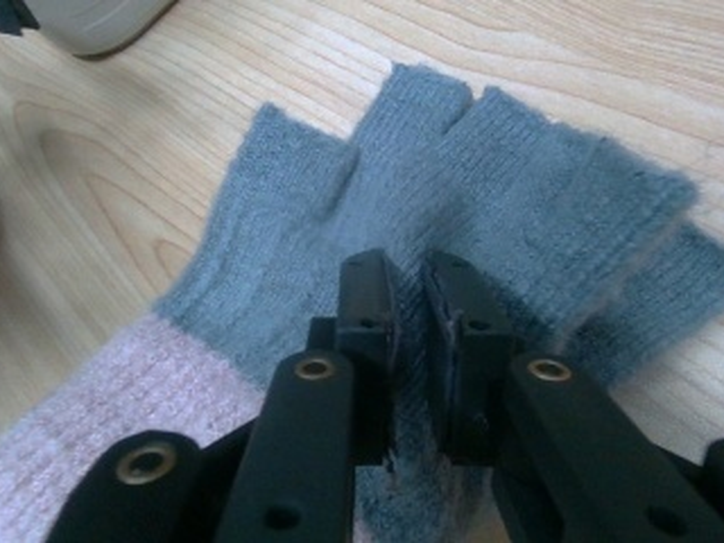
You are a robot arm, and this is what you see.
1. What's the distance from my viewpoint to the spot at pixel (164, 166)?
~7.0 in
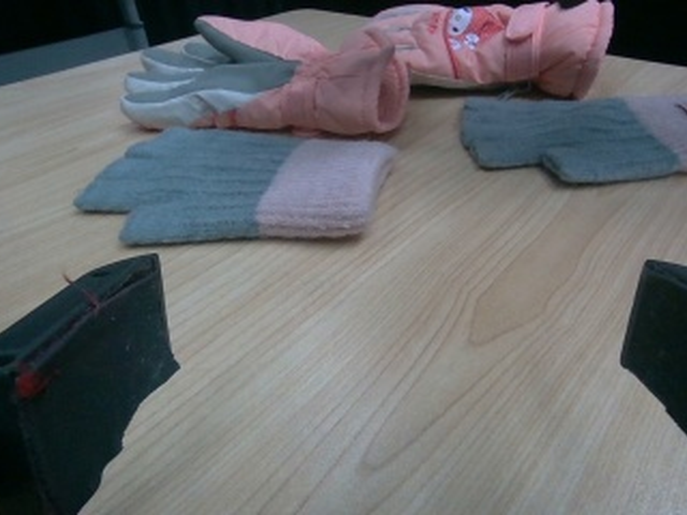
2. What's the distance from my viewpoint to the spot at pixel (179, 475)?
~5.2 in
